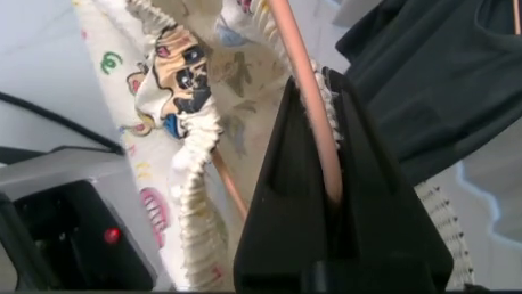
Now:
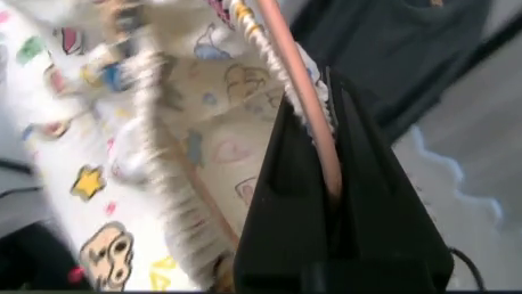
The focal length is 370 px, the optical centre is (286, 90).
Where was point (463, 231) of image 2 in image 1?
[491, 273]
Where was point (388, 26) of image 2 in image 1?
[458, 48]
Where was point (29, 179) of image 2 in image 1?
[80, 139]
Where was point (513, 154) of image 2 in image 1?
out of view
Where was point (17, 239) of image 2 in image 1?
[65, 192]
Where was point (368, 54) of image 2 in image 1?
[432, 73]
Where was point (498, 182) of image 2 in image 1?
out of view
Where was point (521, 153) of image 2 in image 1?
out of view
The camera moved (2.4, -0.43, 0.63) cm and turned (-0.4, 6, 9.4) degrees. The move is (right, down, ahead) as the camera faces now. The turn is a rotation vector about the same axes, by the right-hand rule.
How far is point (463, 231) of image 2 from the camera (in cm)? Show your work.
Same point in image 1: (491, 273)
Lens distortion: small
Corrected for the turn = (491, 273) rotated by (0.4, -6, -9.4) degrees = (467, 229)
Shift in x = 467 − 463 = 4 px, too small to triangulate
Depth ≈ 135.2 cm
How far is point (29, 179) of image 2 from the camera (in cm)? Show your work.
Same point in image 1: (80, 139)
Lens distortion: small
Corrected for the turn = (80, 139) rotated by (0.4, -6, -9.4) degrees = (38, 178)
Shift in x = 38 − 29 = 9 px, too small to triangulate
Depth ≈ 96.7 cm
